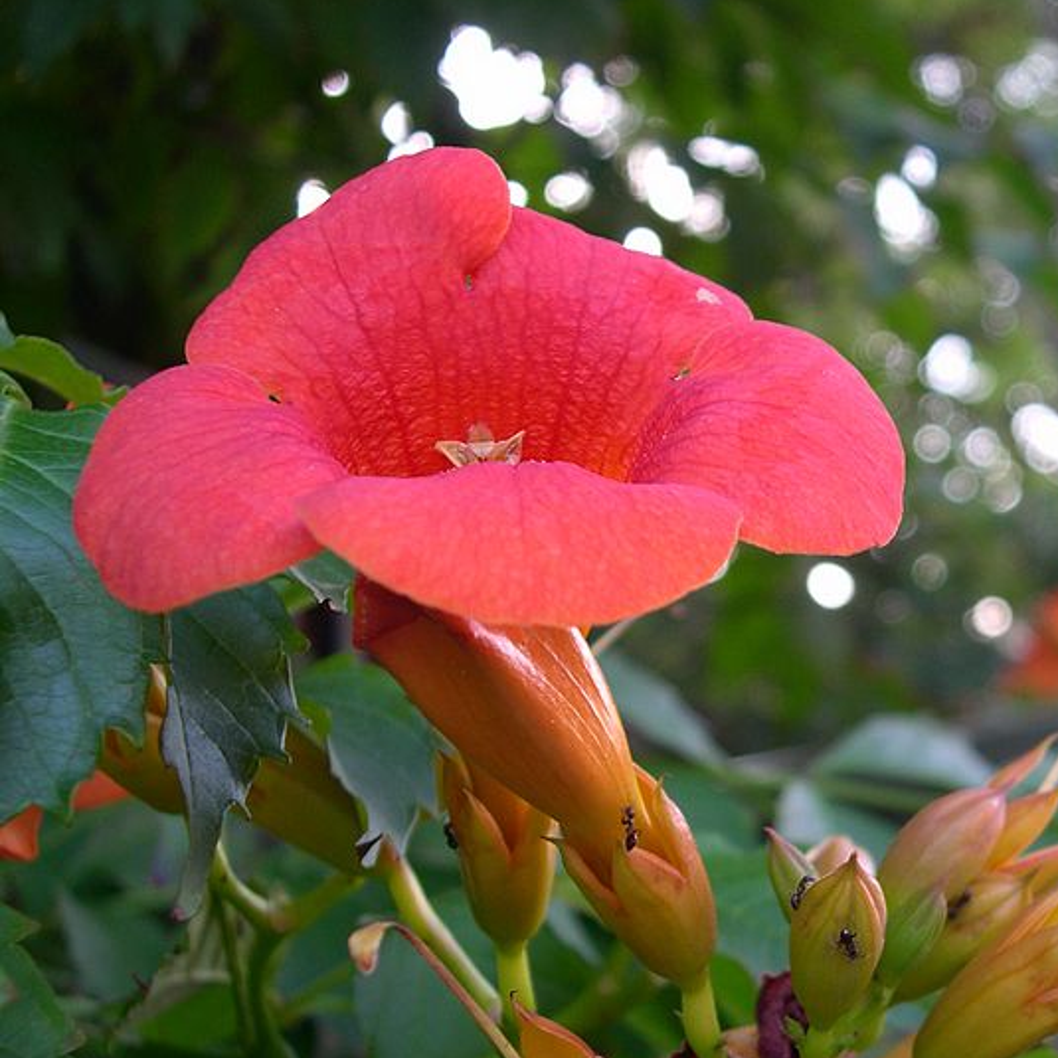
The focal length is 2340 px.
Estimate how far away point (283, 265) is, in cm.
20.0
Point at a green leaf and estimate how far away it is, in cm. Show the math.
Location: (224, 710)
Opposite edges: (188, 908), (244, 588)
Apparent size = √((244 - 188)² + (908 - 588)²) = 325 px
Actual size ≈ 2.7 cm
Distance from the camera = focal length · actual size / apparent size = 2340 · 2.7 / 325 = 19.4 cm
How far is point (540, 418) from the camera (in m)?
0.216
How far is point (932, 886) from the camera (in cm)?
21.0
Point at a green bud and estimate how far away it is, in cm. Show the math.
Location: (837, 942)
Opposite edges: (819, 1027), (855, 853)
Apparent size = √((855 - 819)² + (1027 - 853)²) = 178 px
Actual size ≈ 1.5 cm
Distance from the camera = focal length · actual size / apparent size = 2340 · 1.5 / 178 = 19.7 cm
